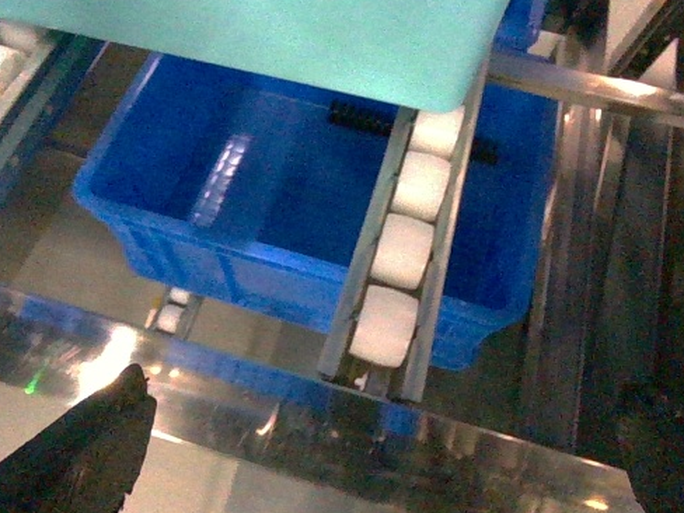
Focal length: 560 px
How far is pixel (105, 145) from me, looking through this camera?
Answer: It's 55.8 centimetres away.
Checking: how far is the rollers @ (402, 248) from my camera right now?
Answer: Roughly 24.3 centimetres.
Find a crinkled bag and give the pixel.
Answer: There isn't a crinkled bag in this view.
